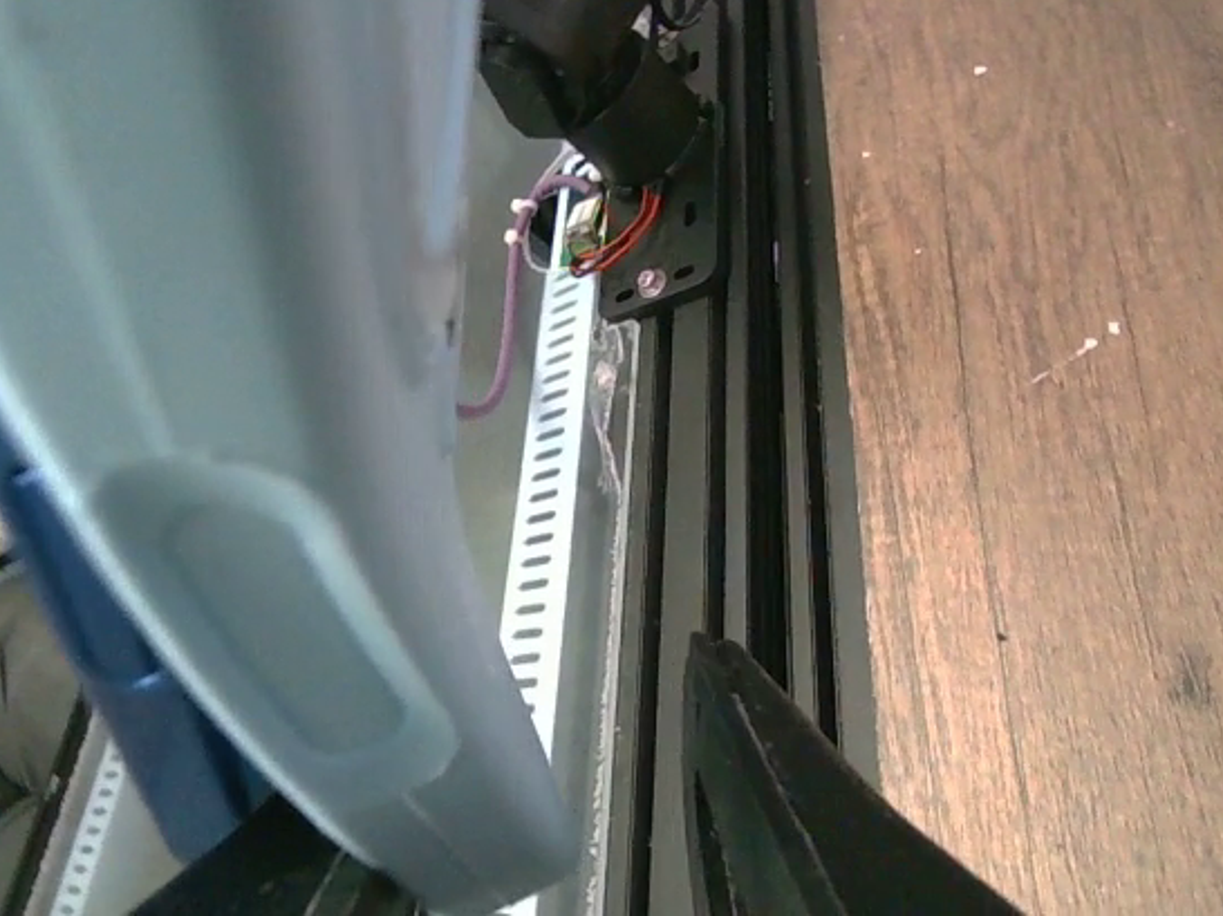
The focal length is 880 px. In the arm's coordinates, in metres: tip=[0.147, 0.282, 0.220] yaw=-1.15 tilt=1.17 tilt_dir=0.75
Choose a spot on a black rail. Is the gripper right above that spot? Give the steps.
Black rail: at (747, 178)
Where the gripper would land: (1061, 876)
Gap right in the image ≈ -0.053 m
Gap up in the image ≈ 0.301 m
Image right, in the arm's axes = (cos(yaw), sin(yaw)) = (cos(-1.15), sin(-1.15)) = (0.408, -0.913)
Image up, in the arm's axes = (-sin(yaw), cos(yaw)) = (0.913, 0.408)
Move = gap right × image right + gap up × image up = -0.053 × (0.408, -0.913) + 0.301 × (0.913, 0.408) = (0.253, 0.171) m
Goal = tip + move = (0.147, 0.282) + (0.253, 0.171) = (0.400, 0.453) m
Length of the move = √(0.253² + 0.171²) = 0.305 m
Lined up (within 0.02 m)? 0.305 ≥ 0.02, so no
